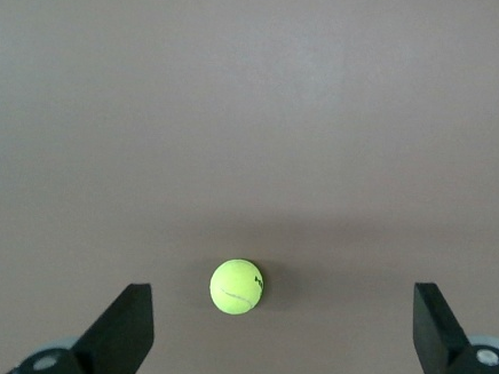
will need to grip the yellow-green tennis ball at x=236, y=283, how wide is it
approx. 6.1 centimetres
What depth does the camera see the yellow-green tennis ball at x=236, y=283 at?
approx. 52.6 centimetres
